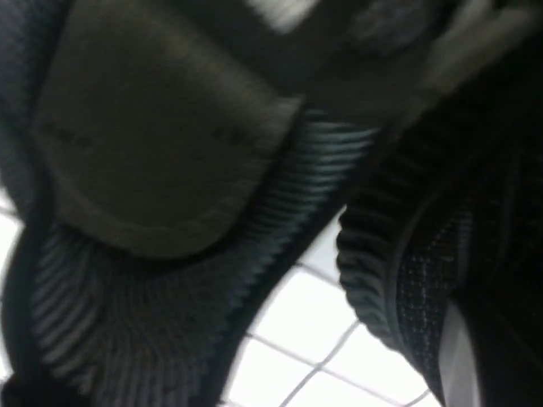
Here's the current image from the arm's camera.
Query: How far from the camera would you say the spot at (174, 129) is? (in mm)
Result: Roughly 167mm.
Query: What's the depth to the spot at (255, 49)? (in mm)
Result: Roughly 160mm.
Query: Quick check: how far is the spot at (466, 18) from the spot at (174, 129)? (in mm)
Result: Roughly 98mm.
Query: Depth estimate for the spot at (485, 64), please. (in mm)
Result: Roughly 161mm.
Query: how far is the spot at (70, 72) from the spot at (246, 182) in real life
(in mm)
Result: Roughly 65mm.
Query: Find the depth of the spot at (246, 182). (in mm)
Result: Roughly 172mm.
